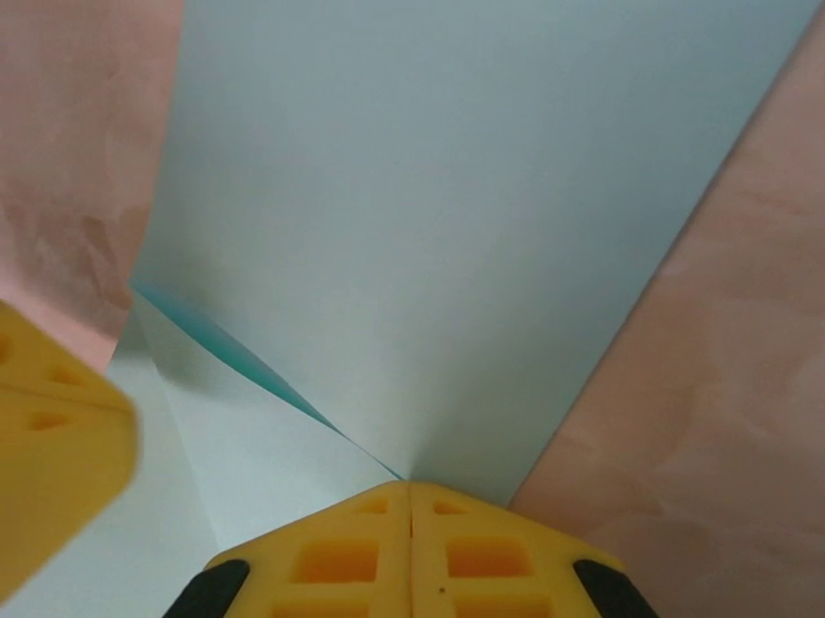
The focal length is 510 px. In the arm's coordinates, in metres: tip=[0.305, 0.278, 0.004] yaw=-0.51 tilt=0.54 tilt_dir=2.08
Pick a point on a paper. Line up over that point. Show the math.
Paper: at (426, 200)
Where the gripper would land: (416, 505)
Offset right in the picture ≈ 0.004 m
Offset up in the picture ≈ 0.055 m
Picture right, in the arm's axes = (cos(yaw), sin(yaw)) = (cos(-0.51), sin(-0.51)) = (0.873, -0.488)
Picture up, in the arm's axes = (-sin(yaw), cos(yaw)) = (0.488, 0.873)
Move = offset right × picture right + offset up × picture up = 0.004 × (0.873, -0.488) + 0.055 × (0.488, 0.873) = (0.030, 0.046) m
Target = tip + move = (0.305, 0.278) + (0.030, 0.046) = (0.335, 0.324) m
Distance to move = √(0.030² + 0.046²) = 0.055 m
Lined up already (within 0.02 m)? 0.055 ≥ 0.02, so no
